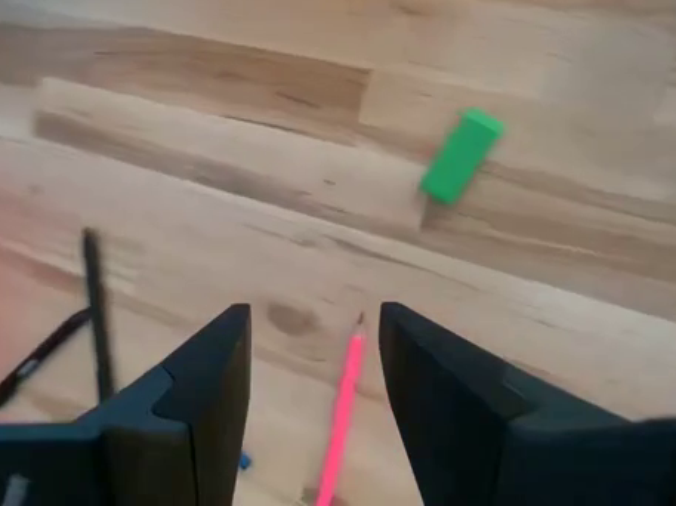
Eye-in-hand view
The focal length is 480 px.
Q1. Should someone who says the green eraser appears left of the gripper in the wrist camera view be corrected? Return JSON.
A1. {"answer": "yes"}

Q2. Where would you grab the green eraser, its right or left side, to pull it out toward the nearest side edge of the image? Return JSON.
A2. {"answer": "right"}

